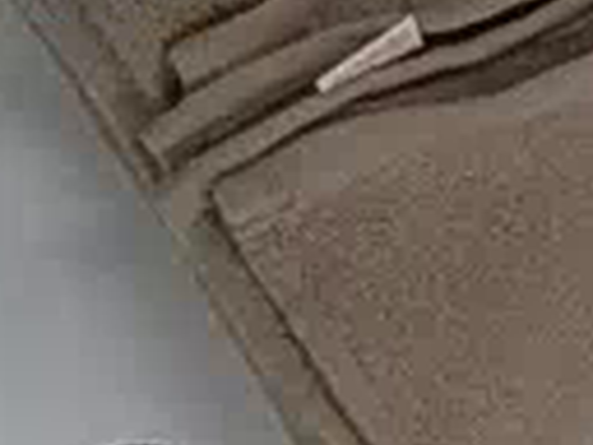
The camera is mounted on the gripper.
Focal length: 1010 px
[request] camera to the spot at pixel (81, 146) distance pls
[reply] 27.0 cm
